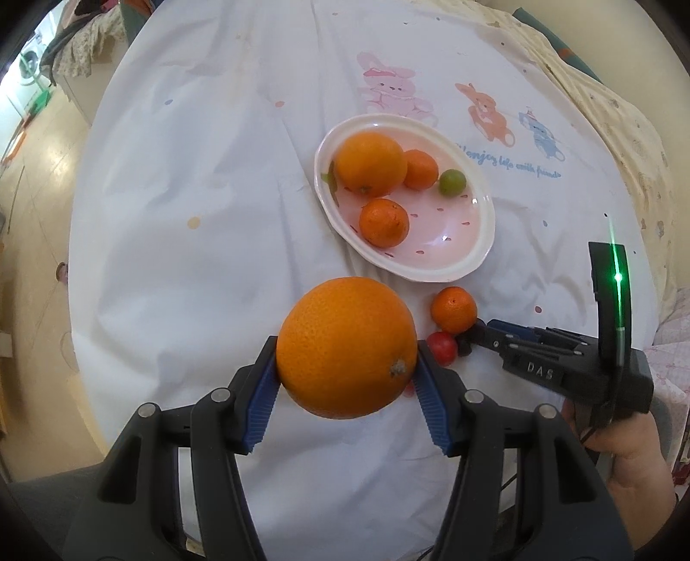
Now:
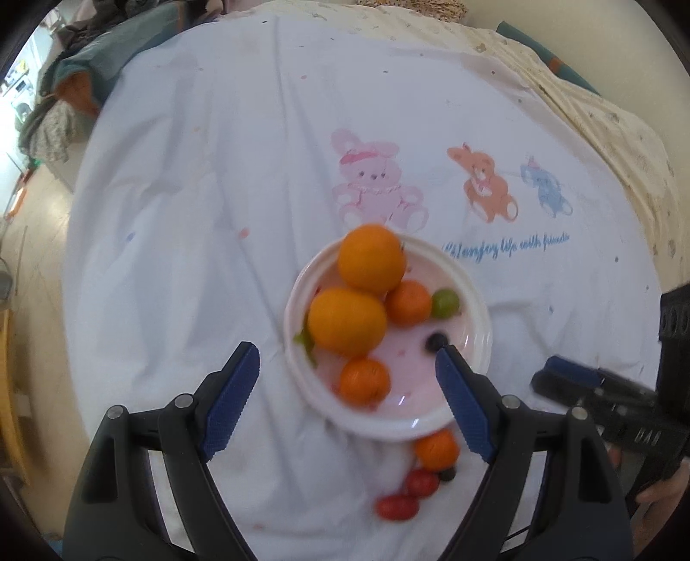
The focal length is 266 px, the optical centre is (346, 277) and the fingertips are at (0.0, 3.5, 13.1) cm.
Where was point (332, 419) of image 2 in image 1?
[353, 246]
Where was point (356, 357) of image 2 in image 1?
[377, 197]
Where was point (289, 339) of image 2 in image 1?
[317, 175]
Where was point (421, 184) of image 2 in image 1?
[433, 99]
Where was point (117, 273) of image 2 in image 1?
[151, 125]
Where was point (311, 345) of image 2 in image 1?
[334, 187]
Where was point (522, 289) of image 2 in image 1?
[519, 196]
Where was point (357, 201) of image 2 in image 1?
[378, 100]
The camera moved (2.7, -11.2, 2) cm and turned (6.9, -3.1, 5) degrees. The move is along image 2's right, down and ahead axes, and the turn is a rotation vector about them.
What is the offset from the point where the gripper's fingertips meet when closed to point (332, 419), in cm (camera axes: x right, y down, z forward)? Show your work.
Match in image 1: (353, 246)
Lens distortion: too large to triangulate
Estimated depth ≈ 18.4 cm
Right of the camera ≈ -1.1 cm
Down from the camera ≈ 11.0 cm
From the fingertips = (right, down, depth) - fingertips = (-1.1, 11.0, 18.4) - (0.0, 3.5, 13.1) = (-1.1, 7.5, 5.3) cm
Would the fingertips close on that exact spot? no
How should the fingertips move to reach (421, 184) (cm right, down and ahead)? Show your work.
Match in image 1: (433, 99)
Lens distortion: too large to triangulate
Estimated depth ≈ 31.4 cm
Right of the camera ≈ 9.6 cm
Down from the camera ≈ -11.8 cm
From the fingertips = (right, down, depth) - fingertips = (9.6, -11.8, 31.4) - (0.0, 3.5, 13.1) = (9.6, -15.3, 18.3) cm
Would the fingertips close on that exact spot? no
